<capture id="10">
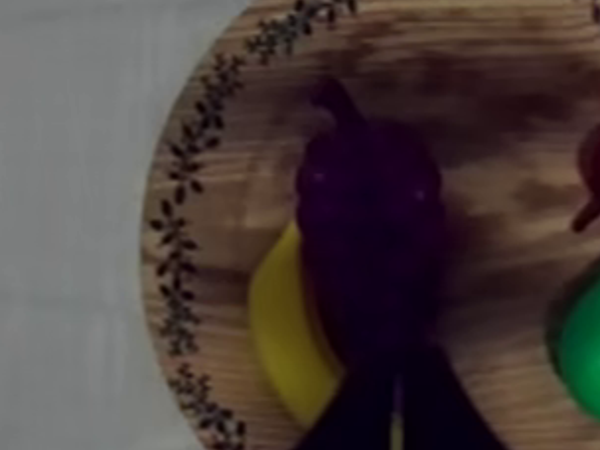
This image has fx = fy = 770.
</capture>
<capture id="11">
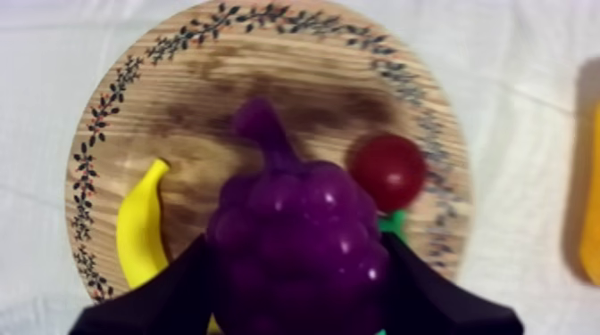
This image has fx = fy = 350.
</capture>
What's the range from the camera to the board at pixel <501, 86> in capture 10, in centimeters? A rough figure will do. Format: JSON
{"value_cm": 34}
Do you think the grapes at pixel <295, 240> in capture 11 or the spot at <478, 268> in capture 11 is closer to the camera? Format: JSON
{"value": "grapes at pixel <295, 240> in capture 11"}
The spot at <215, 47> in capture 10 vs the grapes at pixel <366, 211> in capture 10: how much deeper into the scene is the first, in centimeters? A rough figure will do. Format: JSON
{"value_cm": 6}
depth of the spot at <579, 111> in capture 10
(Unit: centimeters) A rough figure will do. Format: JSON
{"value_cm": 33}
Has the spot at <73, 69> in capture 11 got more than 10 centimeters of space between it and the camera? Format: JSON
{"value": true}
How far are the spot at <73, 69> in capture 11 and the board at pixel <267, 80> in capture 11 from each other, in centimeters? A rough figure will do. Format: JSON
{"value_cm": 17}
